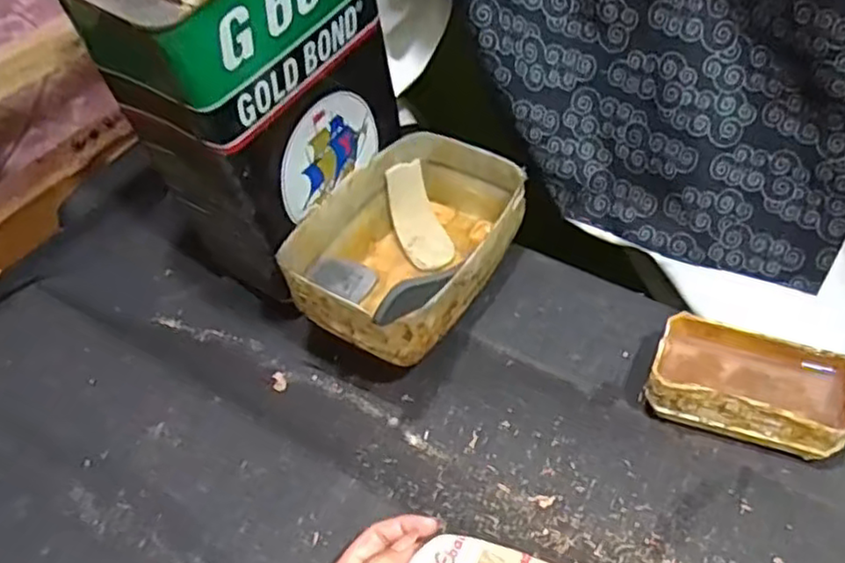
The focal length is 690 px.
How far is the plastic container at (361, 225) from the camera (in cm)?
52.7
